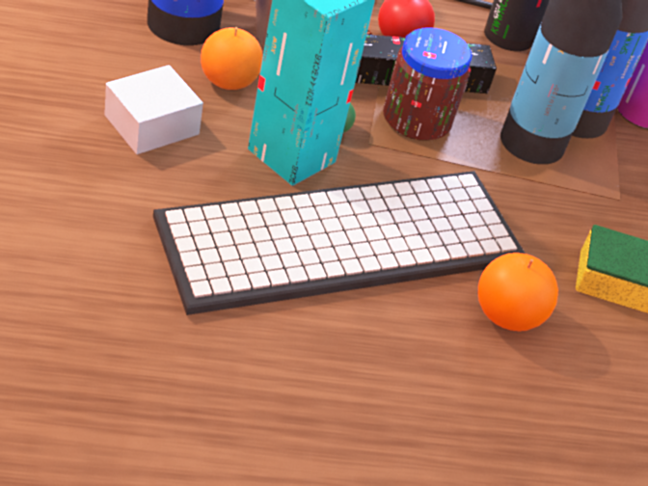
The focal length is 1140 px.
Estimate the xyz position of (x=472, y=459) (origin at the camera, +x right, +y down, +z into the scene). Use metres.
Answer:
(0.129, 0.188, 0.995)

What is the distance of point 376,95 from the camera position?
133.0 centimetres

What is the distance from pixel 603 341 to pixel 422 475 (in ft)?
0.848

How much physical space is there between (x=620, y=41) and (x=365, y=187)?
323mm

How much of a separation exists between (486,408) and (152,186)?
1.320ft

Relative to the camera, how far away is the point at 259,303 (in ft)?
3.518

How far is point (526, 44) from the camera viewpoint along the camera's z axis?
4.721ft

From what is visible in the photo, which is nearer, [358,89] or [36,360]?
[36,360]

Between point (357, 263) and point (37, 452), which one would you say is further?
point (357, 263)

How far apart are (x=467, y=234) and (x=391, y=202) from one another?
84mm

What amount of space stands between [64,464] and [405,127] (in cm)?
55.5

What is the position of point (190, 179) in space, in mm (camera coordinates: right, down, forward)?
(-138, -65, 1177)

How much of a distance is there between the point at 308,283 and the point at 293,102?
186 millimetres

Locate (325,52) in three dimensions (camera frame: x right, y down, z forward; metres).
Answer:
(0.001, -0.180, 1.081)

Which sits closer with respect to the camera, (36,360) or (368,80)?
(36,360)

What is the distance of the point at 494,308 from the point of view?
1.075 meters

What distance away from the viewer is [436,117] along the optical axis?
4.118 ft

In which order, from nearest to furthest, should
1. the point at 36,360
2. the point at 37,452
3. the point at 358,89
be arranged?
the point at 37,452
the point at 36,360
the point at 358,89

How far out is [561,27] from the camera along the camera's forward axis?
46.16 inches

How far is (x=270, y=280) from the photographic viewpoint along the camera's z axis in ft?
3.541

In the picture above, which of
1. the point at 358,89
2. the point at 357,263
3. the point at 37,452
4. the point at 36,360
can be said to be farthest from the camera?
the point at 358,89

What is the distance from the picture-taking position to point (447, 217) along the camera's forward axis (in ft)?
3.886

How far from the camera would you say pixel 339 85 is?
44.84 inches
